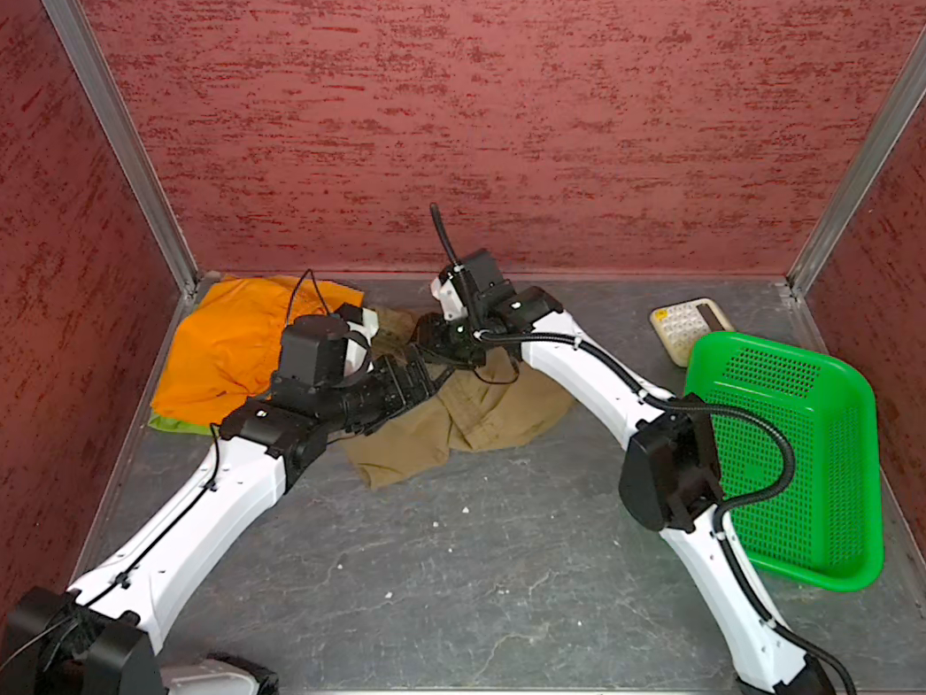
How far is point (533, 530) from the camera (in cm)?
92.2
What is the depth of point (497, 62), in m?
0.94
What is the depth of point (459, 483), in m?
0.97
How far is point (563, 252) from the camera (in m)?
1.25
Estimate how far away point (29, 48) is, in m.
0.83
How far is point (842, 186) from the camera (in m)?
1.11
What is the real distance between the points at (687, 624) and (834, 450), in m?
0.37
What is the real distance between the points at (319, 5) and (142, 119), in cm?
36.6
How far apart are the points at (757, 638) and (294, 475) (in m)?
0.49
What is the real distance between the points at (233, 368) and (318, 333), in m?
0.46
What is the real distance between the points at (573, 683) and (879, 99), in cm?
97.8
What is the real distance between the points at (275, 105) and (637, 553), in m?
0.87
